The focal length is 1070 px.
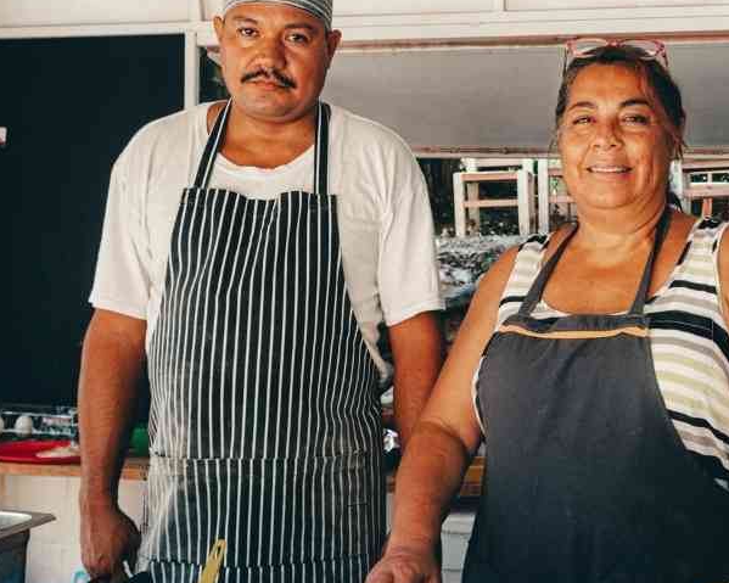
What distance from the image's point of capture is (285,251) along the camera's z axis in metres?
2.19

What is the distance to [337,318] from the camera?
2222mm

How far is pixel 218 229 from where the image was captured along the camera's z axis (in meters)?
2.21

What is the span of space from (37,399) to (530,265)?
8.67 feet

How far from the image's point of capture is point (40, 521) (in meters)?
1.53

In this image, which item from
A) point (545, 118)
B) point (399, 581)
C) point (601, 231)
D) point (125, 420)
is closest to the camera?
point (399, 581)

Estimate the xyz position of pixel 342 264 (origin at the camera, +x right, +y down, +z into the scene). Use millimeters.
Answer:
(-45, -56, 2232)

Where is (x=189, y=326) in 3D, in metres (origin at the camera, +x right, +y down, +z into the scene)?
(-0.35, 0.07, 2.19)

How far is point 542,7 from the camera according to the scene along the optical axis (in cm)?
356

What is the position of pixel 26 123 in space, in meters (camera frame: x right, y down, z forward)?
(-1.27, -0.63, 4.11)

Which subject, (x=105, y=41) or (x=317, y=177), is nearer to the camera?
(x=317, y=177)

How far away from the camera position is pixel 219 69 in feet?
13.0

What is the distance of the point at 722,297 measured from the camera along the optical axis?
5.81 ft

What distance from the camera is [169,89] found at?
155 inches

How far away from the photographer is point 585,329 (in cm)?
182

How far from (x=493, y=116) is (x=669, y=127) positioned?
1.85 m

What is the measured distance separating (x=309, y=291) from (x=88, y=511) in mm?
657

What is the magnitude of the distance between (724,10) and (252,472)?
2.28 meters

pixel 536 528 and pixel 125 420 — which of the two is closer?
pixel 536 528

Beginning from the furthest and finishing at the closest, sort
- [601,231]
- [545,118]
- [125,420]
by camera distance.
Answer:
[545,118] → [125,420] → [601,231]

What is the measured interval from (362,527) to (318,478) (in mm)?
155

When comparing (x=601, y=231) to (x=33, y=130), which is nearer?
(x=601, y=231)

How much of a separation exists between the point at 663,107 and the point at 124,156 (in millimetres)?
1175
